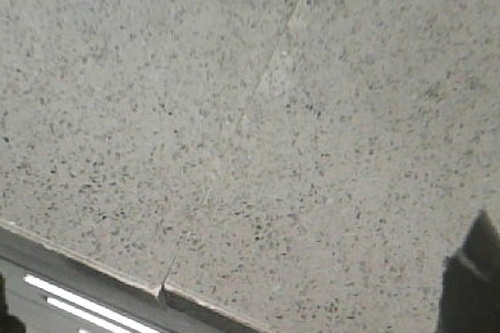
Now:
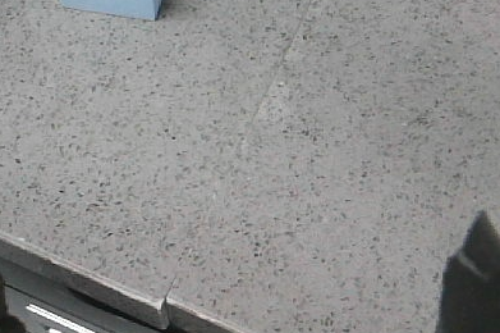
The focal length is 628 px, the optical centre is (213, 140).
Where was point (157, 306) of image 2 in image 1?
[155, 293]
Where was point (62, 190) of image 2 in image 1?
[53, 170]
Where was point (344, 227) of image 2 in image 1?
[349, 208]
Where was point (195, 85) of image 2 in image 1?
[192, 55]
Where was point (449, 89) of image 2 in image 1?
[462, 58]
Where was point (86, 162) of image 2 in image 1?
[78, 139]
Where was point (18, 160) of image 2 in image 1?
[6, 138]
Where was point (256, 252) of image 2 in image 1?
[257, 236]
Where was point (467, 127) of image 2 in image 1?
[480, 100]
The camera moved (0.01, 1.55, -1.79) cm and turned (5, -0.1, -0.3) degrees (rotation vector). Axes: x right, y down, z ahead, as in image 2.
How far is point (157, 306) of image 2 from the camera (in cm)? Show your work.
Same point in image 1: (155, 293)
Lens distortion: small
Without the rotation = (155, 293) rotated by (-5, 0.1, 0.3) degrees = (154, 352)
Shift in y = 352 - 306 = 46 px
Pixels from centre = 352 - 140 = 212 px
Depth = (focal length × move down - pixels from centre × move ahead) / shift = (628 × 1.55 - 212 × (-1.79)) / 46 = (973.4 - (-379.48)) / 46 = 1352.88 / 46 = 29.4 cm
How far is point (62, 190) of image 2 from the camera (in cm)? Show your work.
Same point in image 1: (53, 170)
Lens distortion: small
Without the rotation = (53, 170) rotated by (-5, 0.1, 0.3) degrees = (53, 224)
Shift in y = 224 - 190 = 34 px
Pixels from centre = 224 - 140 = 84 px
Depth = (focal length × move down - pixels from centre × move ahead) / shift = (628 × 1.55 - 84 × (-1.79)) / 34 = (973.4 - (-150.36)) / 34 = 1123.76 / 34 = 33.1 cm
